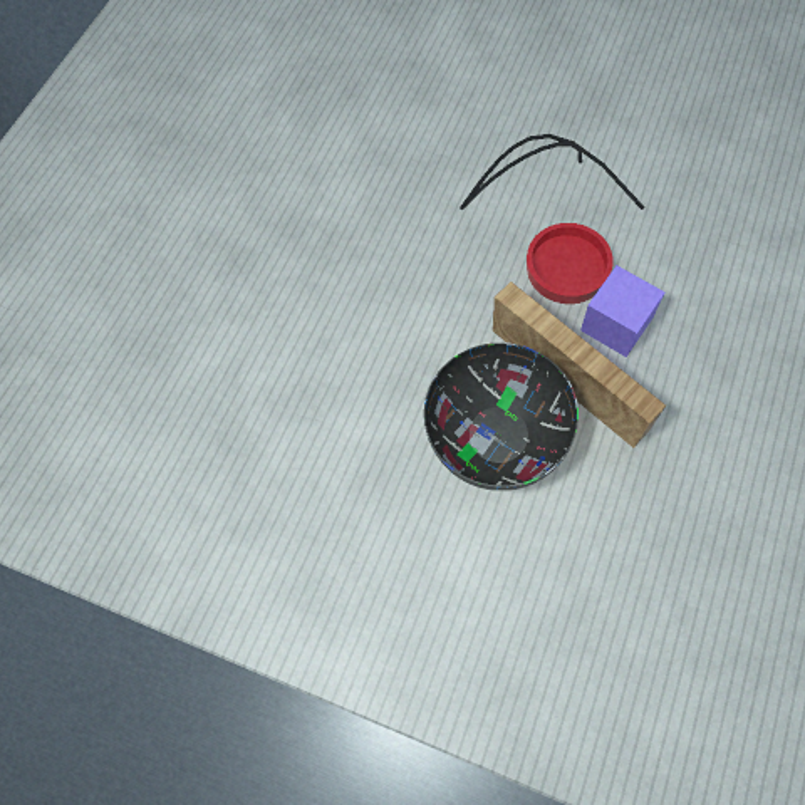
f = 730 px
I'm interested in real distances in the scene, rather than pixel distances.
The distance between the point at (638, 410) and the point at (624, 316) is 3 in.
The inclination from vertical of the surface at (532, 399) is 50°.
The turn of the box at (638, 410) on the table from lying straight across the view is 45°.
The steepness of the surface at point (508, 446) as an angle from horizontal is 0°.
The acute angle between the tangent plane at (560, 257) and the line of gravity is 90°.
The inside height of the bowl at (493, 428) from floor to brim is 2 in.
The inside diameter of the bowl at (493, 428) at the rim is 4 in.
